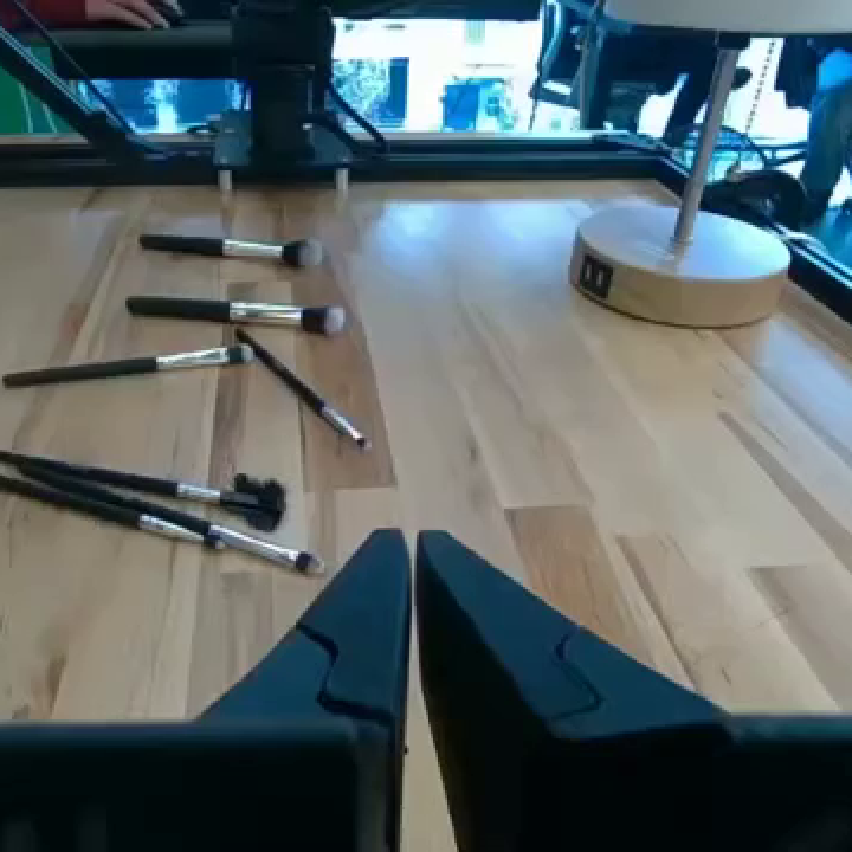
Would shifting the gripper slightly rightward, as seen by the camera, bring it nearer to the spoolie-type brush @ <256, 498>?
no
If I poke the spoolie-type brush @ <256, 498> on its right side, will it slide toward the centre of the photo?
no
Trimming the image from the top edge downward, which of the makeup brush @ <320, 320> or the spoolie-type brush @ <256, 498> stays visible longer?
the spoolie-type brush
